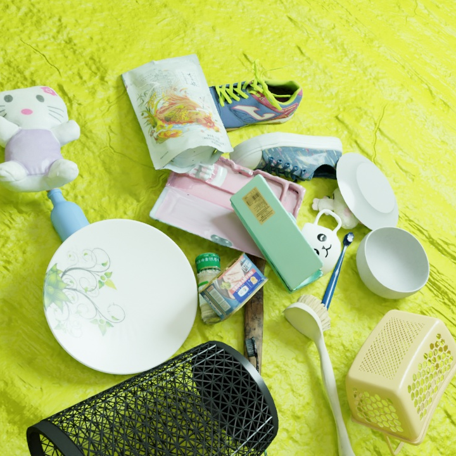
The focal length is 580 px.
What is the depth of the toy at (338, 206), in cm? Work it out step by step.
Edges: (313, 200), (359, 223)
Actual size ≈ 9.7 cm
Size in pixels = √((359 − 313)² + (223 − 200)²) = 51 px
Depth = focal length × actual size / size in pixels = 580 × 9.7 / 51 = 110.3 cm
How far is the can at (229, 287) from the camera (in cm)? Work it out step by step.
Edges: (211, 308), (256, 266)
Actual size ≈ 9.4 cm
Size in pixels = √((256 − 211)² + (308 − 266)²) = 62 px
Depth = focal length × actual size / size in pixels = 580 × 9.4 / 62 = 87.9 cm
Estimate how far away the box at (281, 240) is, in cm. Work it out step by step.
Edges: (244, 185), (309, 283)
Actual size ≈ 18.6 cm
Size in pixels = √((309 − 244)² + (283 − 185)²) = 118 px
Depth = focal length × actual size / size in pixels = 580 × 18.6 / 118 = 91.4 cm
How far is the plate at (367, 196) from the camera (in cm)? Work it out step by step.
Edges: (347, 152), (384, 227)
Actual size ≈ 15.9 cm
Size in pixels = √((384 − 347)² + (227 − 152)²) = 84 px
Depth = focal length × actual size / size in pixels = 580 × 15.9 / 84 = 109.8 cm
